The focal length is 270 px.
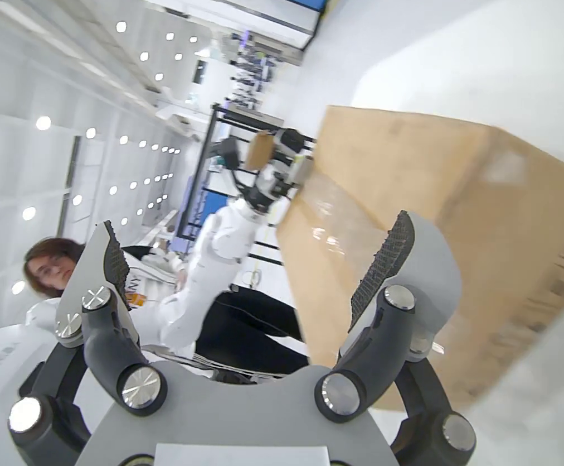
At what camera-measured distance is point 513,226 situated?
0.177 meters

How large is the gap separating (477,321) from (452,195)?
106mm

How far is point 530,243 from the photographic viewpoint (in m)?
0.185

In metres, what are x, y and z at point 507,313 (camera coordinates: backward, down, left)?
(-0.211, 0.060, -0.166)

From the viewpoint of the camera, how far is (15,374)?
0.327 meters

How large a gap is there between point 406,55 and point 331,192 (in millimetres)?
382

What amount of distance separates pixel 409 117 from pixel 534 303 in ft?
0.554

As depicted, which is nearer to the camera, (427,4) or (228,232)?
(228,232)

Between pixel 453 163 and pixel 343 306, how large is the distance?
15.0cm

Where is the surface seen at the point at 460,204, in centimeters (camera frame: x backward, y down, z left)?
(-16.7, -1.6, -10.5)

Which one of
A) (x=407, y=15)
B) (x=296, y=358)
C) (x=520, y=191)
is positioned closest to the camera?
(x=520, y=191)

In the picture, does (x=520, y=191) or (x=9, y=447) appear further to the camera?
(x=9, y=447)

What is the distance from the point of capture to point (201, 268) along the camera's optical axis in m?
0.570

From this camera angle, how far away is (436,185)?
0.589 feet

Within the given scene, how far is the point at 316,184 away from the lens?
0.381 m

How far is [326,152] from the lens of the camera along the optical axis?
373mm

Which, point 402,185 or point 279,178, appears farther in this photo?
point 279,178

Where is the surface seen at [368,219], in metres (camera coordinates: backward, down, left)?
(-0.250, -0.011, -0.075)

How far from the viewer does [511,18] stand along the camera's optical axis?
0.998 feet

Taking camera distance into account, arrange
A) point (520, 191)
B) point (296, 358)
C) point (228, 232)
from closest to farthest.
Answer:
point (520, 191) → point (228, 232) → point (296, 358)

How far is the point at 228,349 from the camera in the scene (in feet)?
3.470

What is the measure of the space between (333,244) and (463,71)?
0.321 m

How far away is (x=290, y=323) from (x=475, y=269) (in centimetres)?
112.9
